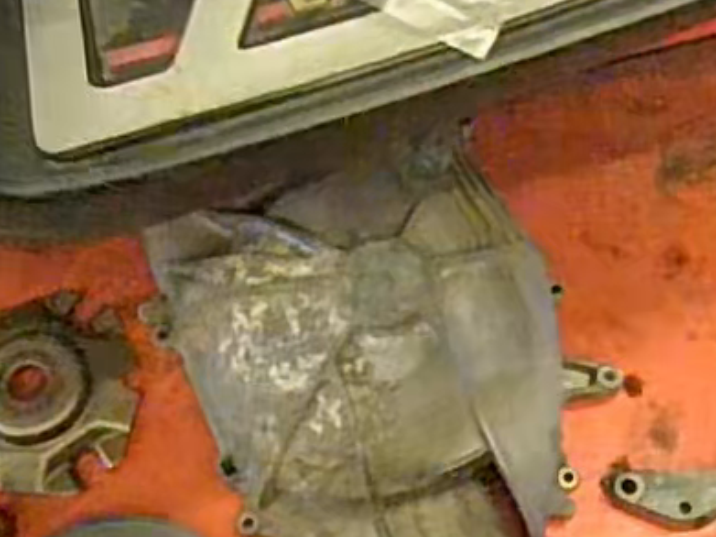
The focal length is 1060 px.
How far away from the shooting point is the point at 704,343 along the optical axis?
65.5cm

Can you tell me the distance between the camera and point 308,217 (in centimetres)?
60.2

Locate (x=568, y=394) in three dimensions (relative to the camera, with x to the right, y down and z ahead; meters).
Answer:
(0.124, 0.075, 0.624)

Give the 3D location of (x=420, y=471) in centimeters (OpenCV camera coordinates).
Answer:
(3.3, 10.7, 55.9)

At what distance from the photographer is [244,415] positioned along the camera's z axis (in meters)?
0.578

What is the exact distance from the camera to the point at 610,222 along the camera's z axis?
27.05 inches

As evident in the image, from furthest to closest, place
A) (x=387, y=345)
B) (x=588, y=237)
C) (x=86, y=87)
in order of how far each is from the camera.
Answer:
1. (x=588, y=237)
2. (x=387, y=345)
3. (x=86, y=87)

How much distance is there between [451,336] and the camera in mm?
556

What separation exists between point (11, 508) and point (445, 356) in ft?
0.862

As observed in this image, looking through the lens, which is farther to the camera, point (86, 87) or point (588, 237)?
point (588, 237)

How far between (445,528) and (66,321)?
0.260m

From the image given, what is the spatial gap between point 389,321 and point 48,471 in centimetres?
22.2

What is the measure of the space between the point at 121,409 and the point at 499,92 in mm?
317

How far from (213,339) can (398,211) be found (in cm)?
12.6

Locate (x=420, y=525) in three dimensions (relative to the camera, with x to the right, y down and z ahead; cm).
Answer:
(3.4, 14.2, 58.6)

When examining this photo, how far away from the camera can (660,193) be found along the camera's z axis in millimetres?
697

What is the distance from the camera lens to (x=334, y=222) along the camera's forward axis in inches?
23.36

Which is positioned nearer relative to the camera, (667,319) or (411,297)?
(411,297)

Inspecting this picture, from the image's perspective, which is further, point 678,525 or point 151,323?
point 151,323

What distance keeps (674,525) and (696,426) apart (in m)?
0.069

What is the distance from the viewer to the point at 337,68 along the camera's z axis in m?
0.317

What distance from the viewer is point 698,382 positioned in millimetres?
644

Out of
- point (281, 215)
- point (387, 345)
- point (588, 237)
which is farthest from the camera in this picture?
point (588, 237)
